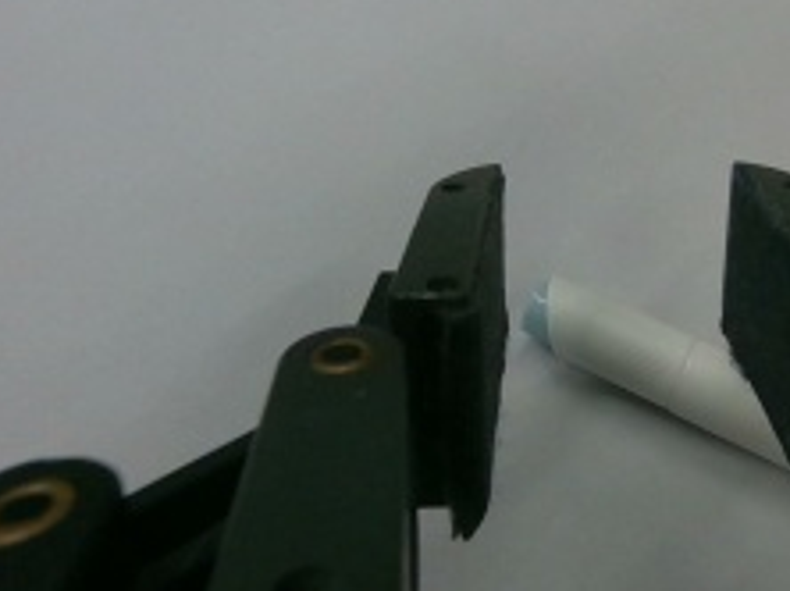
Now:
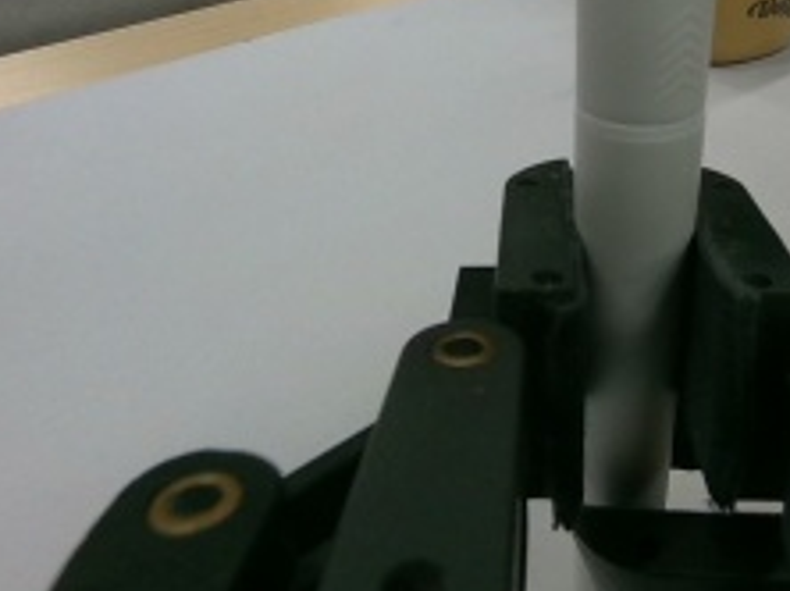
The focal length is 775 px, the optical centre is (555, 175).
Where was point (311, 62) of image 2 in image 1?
out of view
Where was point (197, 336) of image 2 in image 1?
out of view
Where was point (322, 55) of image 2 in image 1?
out of view
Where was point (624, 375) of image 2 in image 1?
moved
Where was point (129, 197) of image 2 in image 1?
out of view
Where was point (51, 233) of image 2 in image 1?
out of view
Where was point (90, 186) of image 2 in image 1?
out of view
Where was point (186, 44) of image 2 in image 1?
out of view
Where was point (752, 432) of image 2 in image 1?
on the gripper
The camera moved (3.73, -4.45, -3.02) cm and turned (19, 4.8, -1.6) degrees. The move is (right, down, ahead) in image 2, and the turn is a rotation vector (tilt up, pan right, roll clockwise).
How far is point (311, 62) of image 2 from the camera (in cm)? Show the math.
Same point in image 1: out of view, so can't triangulate
Estimated depth ~ 38.4 cm
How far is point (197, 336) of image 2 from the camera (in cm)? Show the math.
Same point in image 1: out of view, so can't triangulate
Estimated depth ~ 24.1 cm
